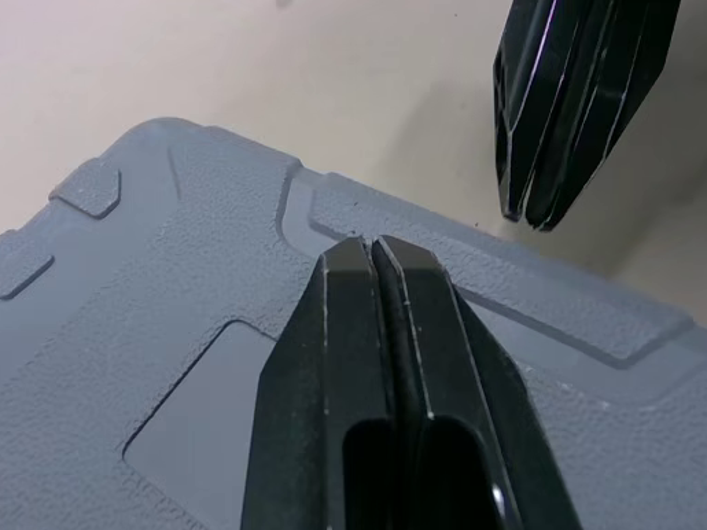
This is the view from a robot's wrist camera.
lens-to-point (69, 268) distance (mm) = 113
distance between point (562, 14) and point (291, 246) (mm) = 74
foreground pick, point (343, 302) vs point (562, 14) = point (343, 302)
point (548, 375) depth estimate (mm) = 89
point (566, 40) range from camera (mm) = 114
point (291, 246) depth value (mm) = 110
